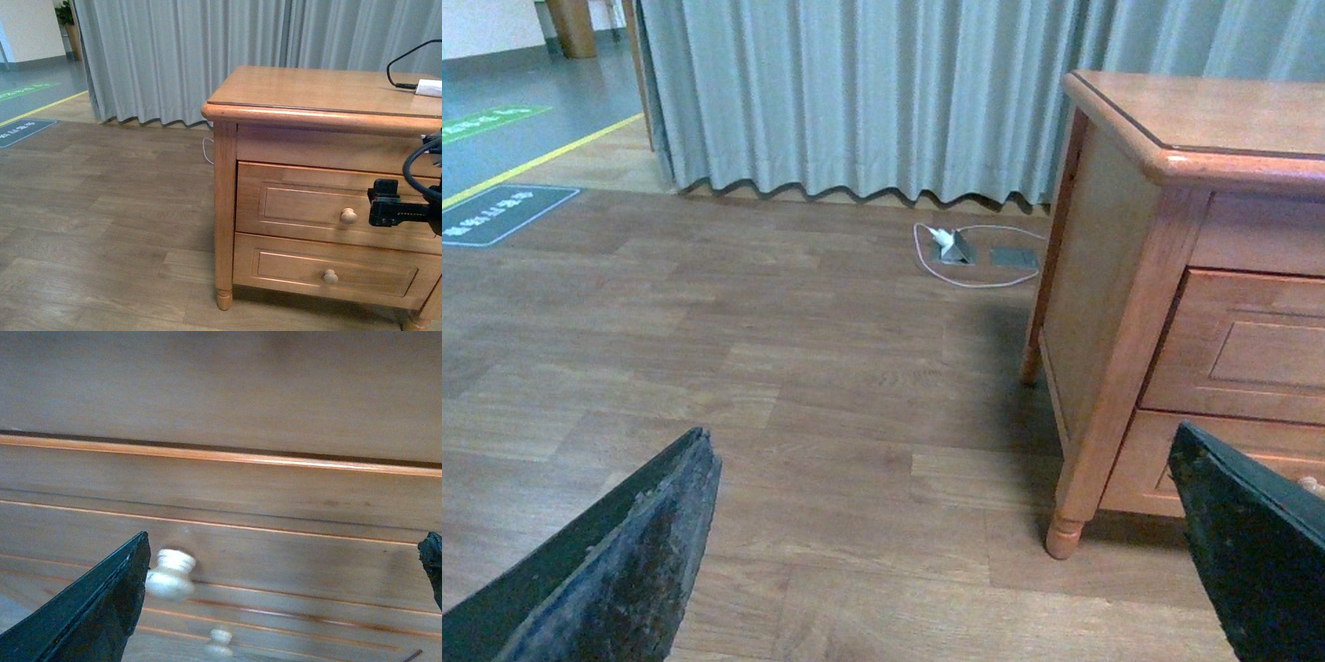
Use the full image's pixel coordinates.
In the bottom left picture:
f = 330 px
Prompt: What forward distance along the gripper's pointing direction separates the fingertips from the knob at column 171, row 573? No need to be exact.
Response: Still 2 cm.

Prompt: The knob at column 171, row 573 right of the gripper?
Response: no

